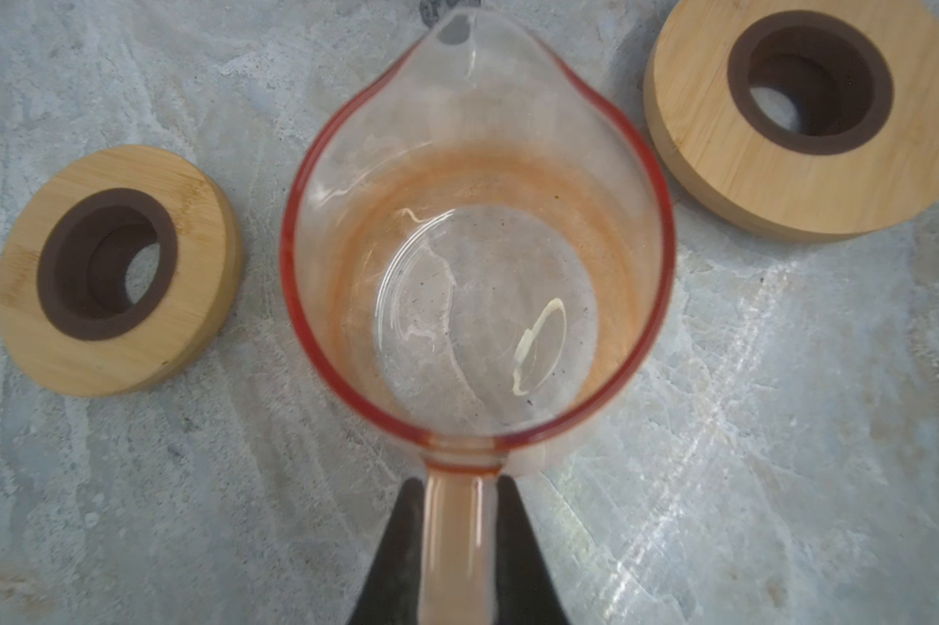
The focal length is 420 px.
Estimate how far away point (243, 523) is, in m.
0.17
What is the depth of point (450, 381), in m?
0.16
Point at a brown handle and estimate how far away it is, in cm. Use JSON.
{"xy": [457, 589], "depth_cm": 6.7}
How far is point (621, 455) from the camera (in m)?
0.17
